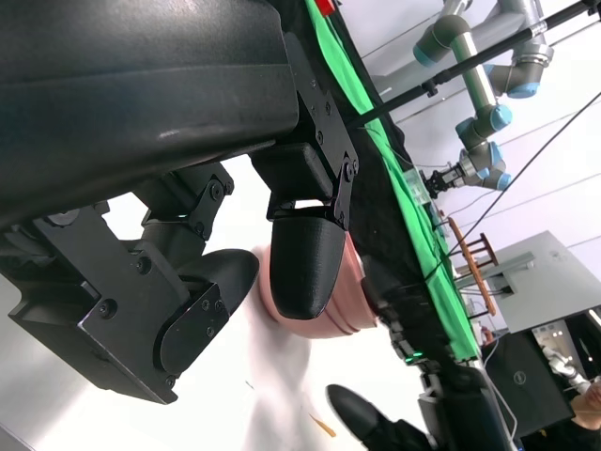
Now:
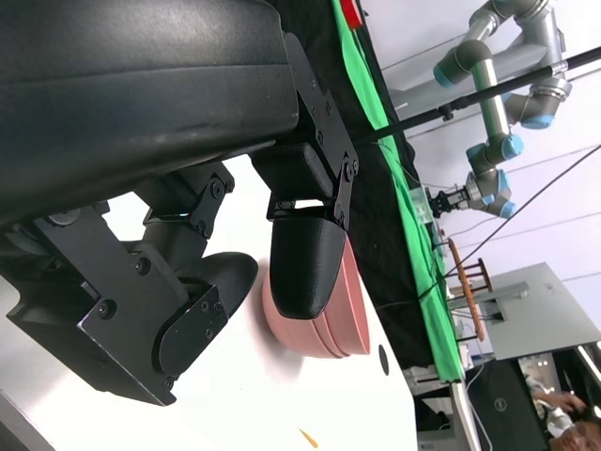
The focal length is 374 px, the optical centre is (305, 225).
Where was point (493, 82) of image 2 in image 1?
[473, 53]
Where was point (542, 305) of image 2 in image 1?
[549, 273]
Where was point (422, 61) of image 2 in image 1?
[401, 44]
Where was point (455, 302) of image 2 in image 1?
[463, 280]
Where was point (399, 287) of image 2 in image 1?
[404, 271]
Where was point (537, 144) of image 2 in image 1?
[525, 112]
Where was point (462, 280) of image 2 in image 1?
[466, 257]
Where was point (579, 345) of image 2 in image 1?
[590, 309]
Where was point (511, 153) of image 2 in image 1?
[500, 123]
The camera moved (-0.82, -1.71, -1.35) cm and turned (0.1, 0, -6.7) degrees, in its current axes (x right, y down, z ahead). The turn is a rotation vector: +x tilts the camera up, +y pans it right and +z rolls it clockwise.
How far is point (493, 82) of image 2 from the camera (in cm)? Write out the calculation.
Match in image 1: (473, 53)
Lens distortion: small
Corrected for the turn = (473, 53) rotated by (-0.1, 0, 6.7) degrees = (492, 75)
Disparity in y = 75 - 82 = -7 px, too small to triangulate
Depth by eye ≈ 135.3 cm
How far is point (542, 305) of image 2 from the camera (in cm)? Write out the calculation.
Match in image 1: (549, 273)
Lens distortion: small
Corrected for the turn = (549, 273) rotated by (-0.1, 0, 6.7) degrees = (542, 302)
Disparity in y = 302 - 305 = -3 px, too small to triangulate
Depth by eye ≈ 159.0 cm
